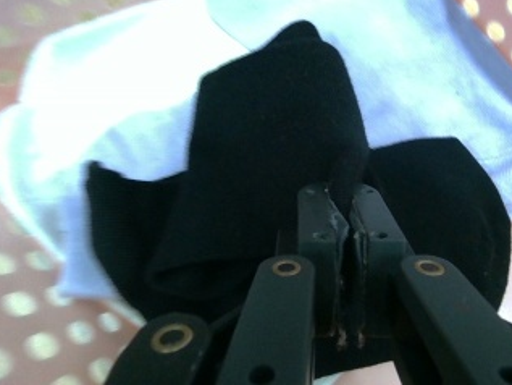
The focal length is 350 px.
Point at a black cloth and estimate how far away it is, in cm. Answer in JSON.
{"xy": [184, 228], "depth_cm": 10.0}
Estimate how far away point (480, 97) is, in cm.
15.2
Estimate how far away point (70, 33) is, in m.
0.16
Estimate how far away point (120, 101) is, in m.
0.17
